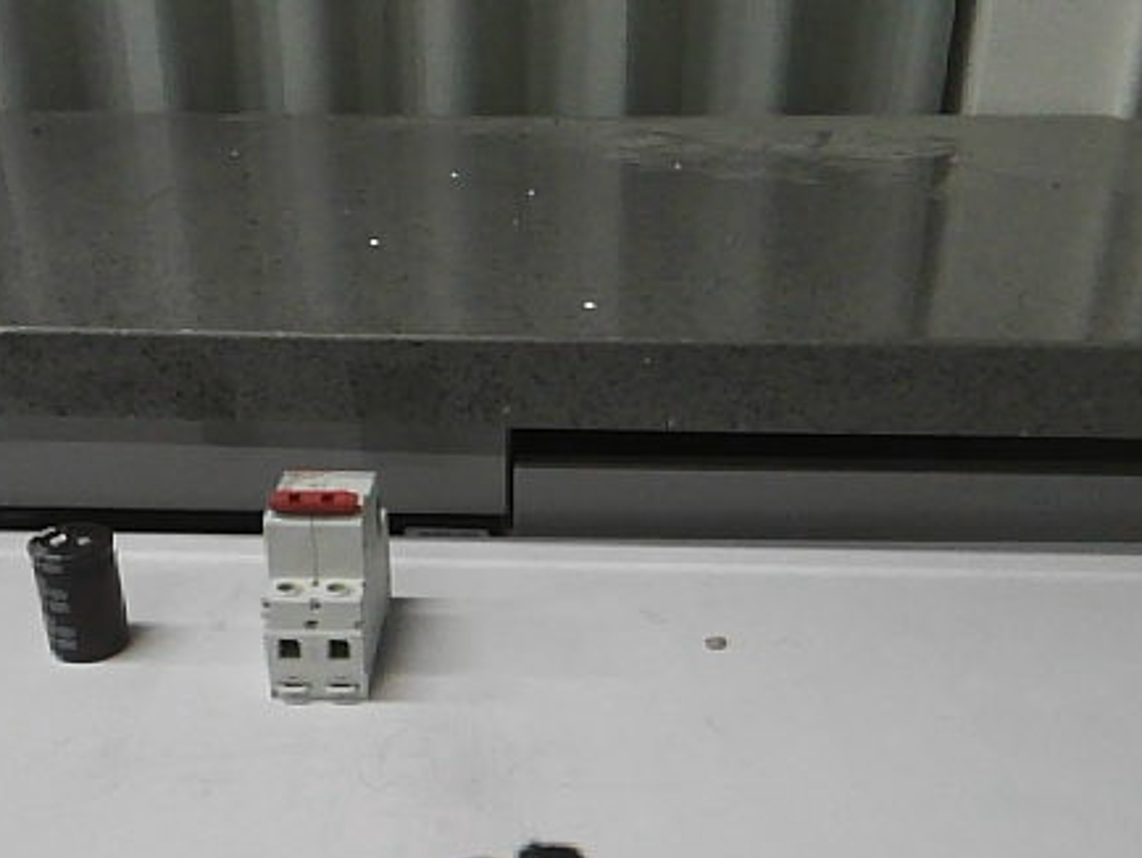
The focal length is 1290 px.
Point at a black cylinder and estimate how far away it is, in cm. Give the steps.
Position in the image: (77, 577)
Endpoints: (66, 523), (95, 660)
Size in the image = √((95 − 66)² + (660 − 523)²) = 140 px
Physical size ≈ 5.2 cm
Distance from the camera = focal length × physical size ÷ size in the image = 1290 × 5.2 ÷ 140 = 47.9 cm
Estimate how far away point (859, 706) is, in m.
0.466
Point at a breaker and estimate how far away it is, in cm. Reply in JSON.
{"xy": [322, 525], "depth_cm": 45.2}
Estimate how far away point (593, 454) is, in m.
0.585
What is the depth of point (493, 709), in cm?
46.5
